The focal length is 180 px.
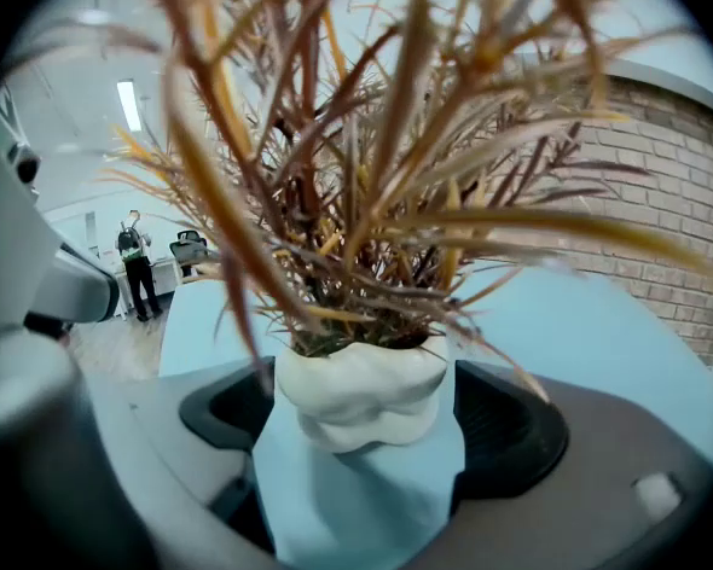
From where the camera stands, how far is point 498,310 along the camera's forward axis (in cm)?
22.5

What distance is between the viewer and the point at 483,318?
0.699ft

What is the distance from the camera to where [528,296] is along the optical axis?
24.8cm

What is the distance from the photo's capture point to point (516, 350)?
14.9cm

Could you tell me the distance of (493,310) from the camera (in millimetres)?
227

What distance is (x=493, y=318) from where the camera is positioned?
21.0 cm
